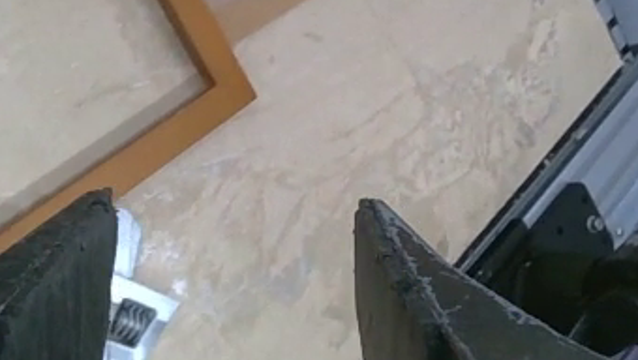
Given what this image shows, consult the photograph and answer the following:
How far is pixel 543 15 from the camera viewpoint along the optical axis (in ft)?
2.126

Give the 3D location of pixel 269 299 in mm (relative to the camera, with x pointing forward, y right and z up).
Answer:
(481, -30, -68)

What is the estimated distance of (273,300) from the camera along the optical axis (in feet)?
1.583

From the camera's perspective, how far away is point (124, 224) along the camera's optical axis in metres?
0.418

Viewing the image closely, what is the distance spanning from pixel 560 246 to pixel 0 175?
427 mm

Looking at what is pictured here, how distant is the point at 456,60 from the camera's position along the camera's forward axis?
584mm

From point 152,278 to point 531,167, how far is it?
1.063 ft

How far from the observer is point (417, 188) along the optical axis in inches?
21.91

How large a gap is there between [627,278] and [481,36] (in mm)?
201

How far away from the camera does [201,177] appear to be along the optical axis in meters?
0.456

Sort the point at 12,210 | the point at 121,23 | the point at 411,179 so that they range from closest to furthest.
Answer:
the point at 12,210 → the point at 121,23 → the point at 411,179

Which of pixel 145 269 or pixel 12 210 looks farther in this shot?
pixel 145 269

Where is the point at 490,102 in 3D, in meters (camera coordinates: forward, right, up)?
(0.605, 0.127, 0.059)

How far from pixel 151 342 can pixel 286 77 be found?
17.5 cm

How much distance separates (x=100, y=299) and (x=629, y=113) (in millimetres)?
661

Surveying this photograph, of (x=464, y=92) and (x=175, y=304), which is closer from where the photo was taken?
(x=175, y=304)

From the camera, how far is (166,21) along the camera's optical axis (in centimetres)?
44.3

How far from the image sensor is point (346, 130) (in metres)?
0.520

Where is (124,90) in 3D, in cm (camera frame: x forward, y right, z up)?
(42.8, -10.5, 4.8)

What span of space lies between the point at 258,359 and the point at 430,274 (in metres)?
0.382

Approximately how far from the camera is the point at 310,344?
1.634ft

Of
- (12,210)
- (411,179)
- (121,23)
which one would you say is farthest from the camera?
(411,179)
